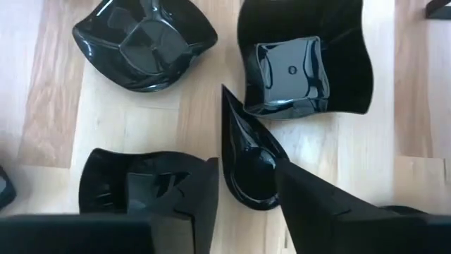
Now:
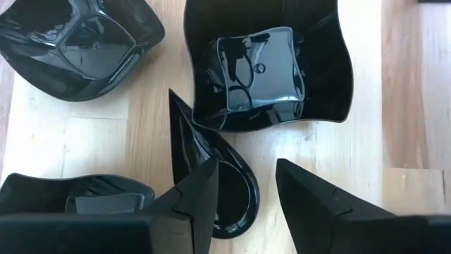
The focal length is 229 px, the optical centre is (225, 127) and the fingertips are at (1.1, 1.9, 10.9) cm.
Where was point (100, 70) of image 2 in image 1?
[156, 68]
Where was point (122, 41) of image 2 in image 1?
[177, 44]
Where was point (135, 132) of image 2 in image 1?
[185, 120]
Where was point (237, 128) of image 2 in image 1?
[276, 116]
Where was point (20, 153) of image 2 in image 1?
[87, 134]
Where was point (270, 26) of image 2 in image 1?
[302, 35]
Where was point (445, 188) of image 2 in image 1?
[445, 175]
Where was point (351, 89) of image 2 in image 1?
[371, 86]
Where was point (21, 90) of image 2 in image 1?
[88, 83]
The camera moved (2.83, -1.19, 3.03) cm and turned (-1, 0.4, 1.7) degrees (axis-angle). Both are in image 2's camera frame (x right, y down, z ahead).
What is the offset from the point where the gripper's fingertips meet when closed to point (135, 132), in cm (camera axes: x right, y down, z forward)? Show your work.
In image 1: (185, 120)
Lens distortion: small
With the camera's turn undone = (185, 120) rotated by (1, -0.4, -1.7) degrees = (183, 117)
Shift in x = 183 - 135 = 48 px
Pixels from centre = 183 - 225 = -42 px
Depth = (focal length * move right - pixels from centre * move ahead) / shift = (229 * 2.83 - (-42) * 3.03) / 48 = (648.07 - (-127.26)) / 48 = 775.33 / 48 = 16.2 cm
Right of the camera = (x - centre x) * depth / focal length = (135 - 225) * 16.2 / 229 = -6.4 cm
Down from the camera = (y - centre y) * depth / focal length = (132 - 127) * 16.2 / 229 = 0.4 cm
Offset = (right, down, depth) - fingertips = (-6.4, 0.4, 16.2) - (1.1, 1.9, 10.9) = (-7.5, -1.5, 5.3) cm
If I closed now, would that point be between the fingertips? no
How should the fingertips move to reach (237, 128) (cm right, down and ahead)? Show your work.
In image 1: (276, 116)
Lens distortion: small
With the camera's turn undone = (276, 116) rotated by (1, -0.4, -1.7) degrees = (274, 111)
Shift in x = 274 - 237 = 37 px
Pixels from centre = 274 - 225 = 49 px
Depth = (focal length * move right - pixels from centre * move ahead) / shift = (229 * 2.83 - 49 * 3.03) / 37 = (648.07 - 148.47) / 37 = 499.6 / 37 = 13.5 cm
Right of the camera = (x - centre x) * depth / focal length = (237 - 225) * 13.5 / 229 = 0.7 cm
Down from the camera = (y - centre y) * depth / focal length = (128 - 127) * 13.5 / 229 = 0.1 cm
Offset = (right, down, depth) - fingertips = (0.7, 0.1, 13.5) - (1.1, 1.9, 10.9) = (-0.4, -1.8, 2.6) cm
If I closed now, would that point be between the fingertips? no
